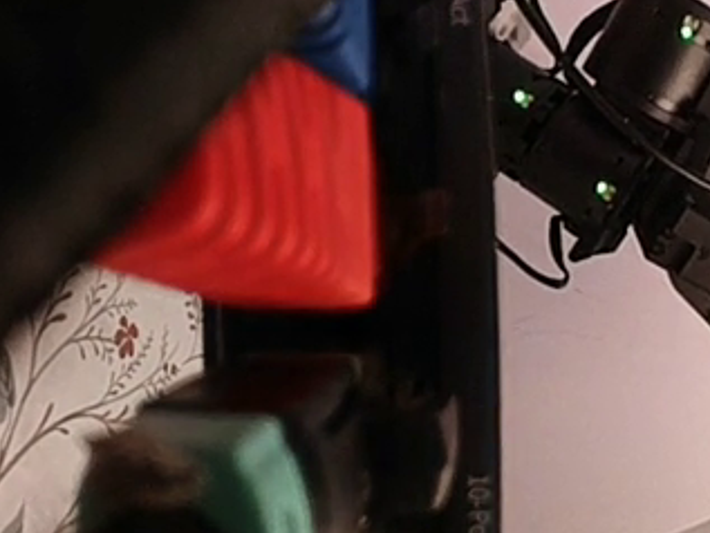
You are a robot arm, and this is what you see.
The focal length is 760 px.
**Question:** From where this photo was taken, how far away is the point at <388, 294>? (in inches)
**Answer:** The depth is 3.0 in.

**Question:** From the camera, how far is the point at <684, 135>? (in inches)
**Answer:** Roughly 12.9 in.

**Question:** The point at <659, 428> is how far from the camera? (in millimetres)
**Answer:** Roughly 712 mm from the viewpoint.

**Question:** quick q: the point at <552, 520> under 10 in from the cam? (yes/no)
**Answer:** No.

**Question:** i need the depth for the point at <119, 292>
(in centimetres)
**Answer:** It's 22.8 cm away.

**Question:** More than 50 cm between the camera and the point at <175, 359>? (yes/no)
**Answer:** No.

